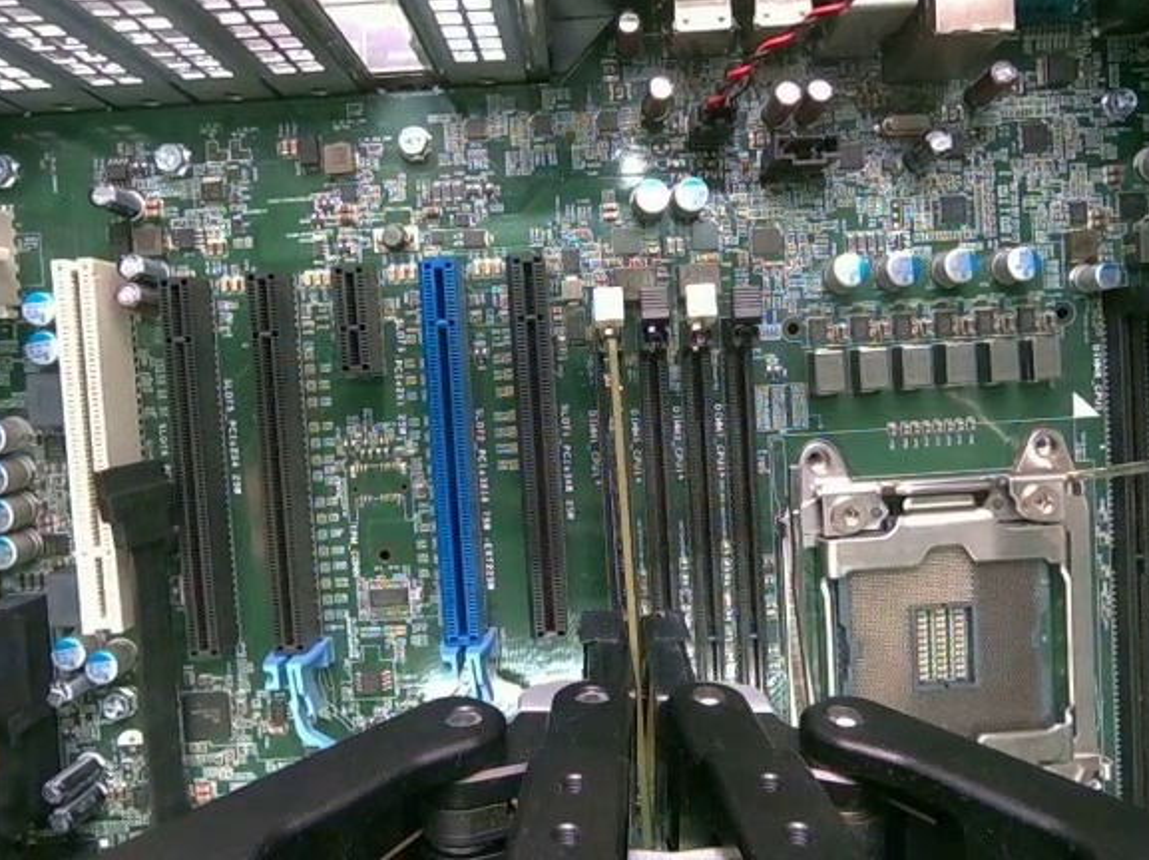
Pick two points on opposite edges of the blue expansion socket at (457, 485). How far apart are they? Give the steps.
True size ≈ 9.4 cm
Opposite edges: (442, 257), (469, 660)
Size in pixels = sqrt((469 - 442)^2 + (660 - 257)^2) = 404 px
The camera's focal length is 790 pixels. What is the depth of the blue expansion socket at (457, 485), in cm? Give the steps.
Distance from the camera = focal length * true size / size in pixels = 790 * 9.4 / 404 = 18.4 cm
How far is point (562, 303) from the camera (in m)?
0.191
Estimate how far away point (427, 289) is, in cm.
18.3
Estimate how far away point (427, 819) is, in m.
0.092
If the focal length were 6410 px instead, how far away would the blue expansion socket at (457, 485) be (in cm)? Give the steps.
Distance from the camera = focal length * true size / size in pixels = 6410 * 9.4 / 404 = 149.1 cm
